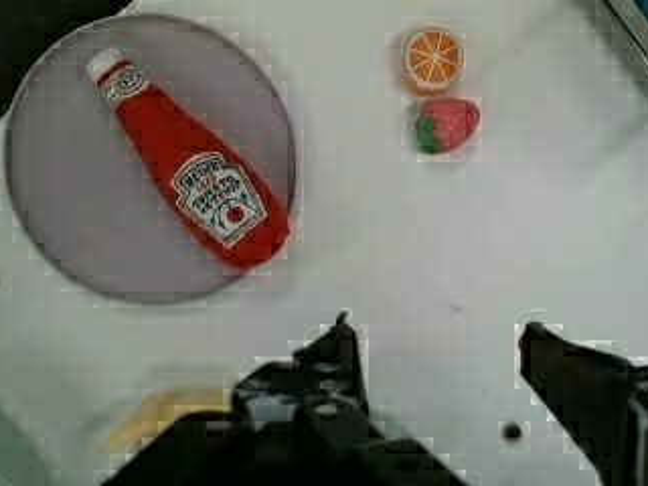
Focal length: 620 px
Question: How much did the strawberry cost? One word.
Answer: Unknown

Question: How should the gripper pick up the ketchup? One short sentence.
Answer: Grip it gently across its narrower neck or middle and lift it slowly.

Question: Estimate how far the ketchup at (191,169) lies from the orange slice at (434,59) in the physical scene. In cm, please.
Answer: 22.1

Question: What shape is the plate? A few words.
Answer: Round, like a disc

Question: How far into the scene is the orange slice at (434,59), counting from the camera, in cm?
Answer: 52.1

